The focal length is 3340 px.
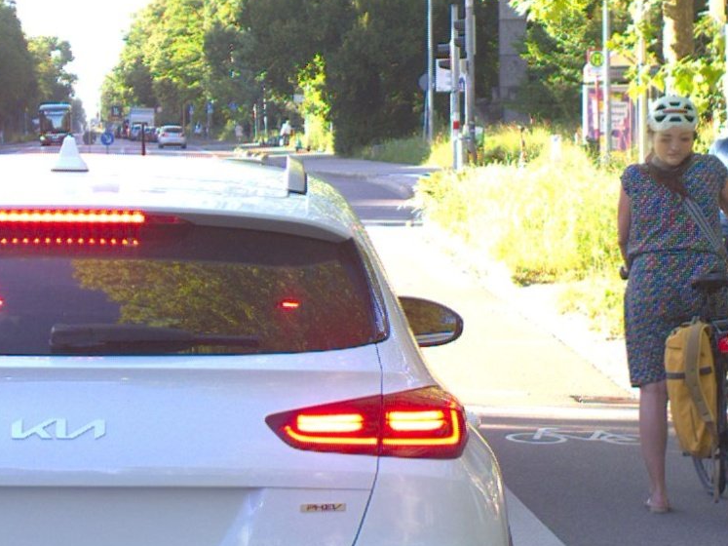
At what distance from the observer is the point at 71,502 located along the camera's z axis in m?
6.07

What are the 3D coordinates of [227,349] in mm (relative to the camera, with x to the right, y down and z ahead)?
(-253, 141, 6189)

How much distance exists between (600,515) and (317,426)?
7.71 meters

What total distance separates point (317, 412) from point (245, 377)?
0.15 meters

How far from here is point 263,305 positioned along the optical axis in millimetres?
6518

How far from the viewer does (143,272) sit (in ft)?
21.2

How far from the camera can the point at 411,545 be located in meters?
6.23

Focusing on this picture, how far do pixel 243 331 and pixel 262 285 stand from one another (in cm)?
26

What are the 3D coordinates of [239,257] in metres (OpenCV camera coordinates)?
(-0.24, -0.03, 6.51)

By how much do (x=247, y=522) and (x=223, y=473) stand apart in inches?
3.9

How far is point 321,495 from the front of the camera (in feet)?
20.2

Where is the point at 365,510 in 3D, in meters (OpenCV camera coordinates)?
(0.00, 0.44, 6.20)

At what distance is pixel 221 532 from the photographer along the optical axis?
6.05 meters

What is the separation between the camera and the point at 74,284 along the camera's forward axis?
638 centimetres

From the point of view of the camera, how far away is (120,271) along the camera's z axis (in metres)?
6.40

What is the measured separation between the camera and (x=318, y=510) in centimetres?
617
